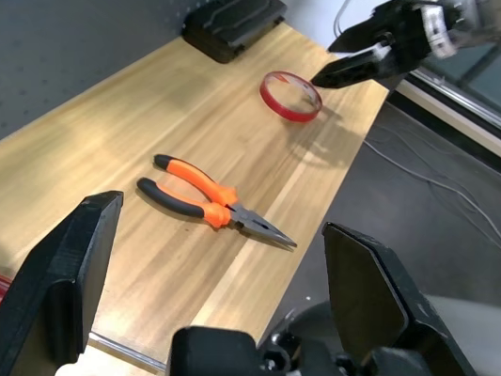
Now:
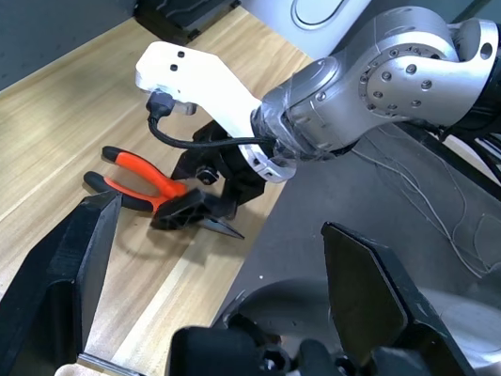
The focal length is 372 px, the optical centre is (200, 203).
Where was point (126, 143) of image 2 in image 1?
[177, 151]
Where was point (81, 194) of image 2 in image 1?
[134, 199]
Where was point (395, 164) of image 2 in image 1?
[450, 182]
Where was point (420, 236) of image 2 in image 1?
[483, 258]
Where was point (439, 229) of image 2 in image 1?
out of view
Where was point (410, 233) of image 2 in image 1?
[471, 255]
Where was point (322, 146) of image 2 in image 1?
moved
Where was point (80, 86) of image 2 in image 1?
[133, 99]
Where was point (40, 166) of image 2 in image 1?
[96, 174]
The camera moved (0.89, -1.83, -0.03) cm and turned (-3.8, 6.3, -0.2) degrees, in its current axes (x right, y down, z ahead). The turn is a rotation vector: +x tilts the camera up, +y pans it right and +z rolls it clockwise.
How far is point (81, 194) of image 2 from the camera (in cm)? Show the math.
Same point in image 1: (134, 199)
Lens distortion: small
With the camera's turn undone = (134, 199) rotated by (3.8, -6.3, 0.2) degrees = (91, 174)
Disparity in y = 174 - 194 = -20 px
Pixels from centre = 174 - 203 = -29 px
Depth = (focal length × move down - pixels from centre × move ahead) / disparity = (372 × (-1.83) - (-29) × (-0.03)) / (-20) = (-680.76 - 0.87) / (-20) = -681.63 / (-20) = 34.1 cm
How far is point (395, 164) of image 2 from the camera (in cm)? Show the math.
Same point in image 1: (450, 182)
Lens distortion: small
With the camera's turn undone = (450, 182) rotated by (3.8, -6.3, 0.2) degrees = (396, 160)
Disparity in y = 160 - 164 = -4 px, too small to triangulate
Estimated depth ≈ 170.9 cm
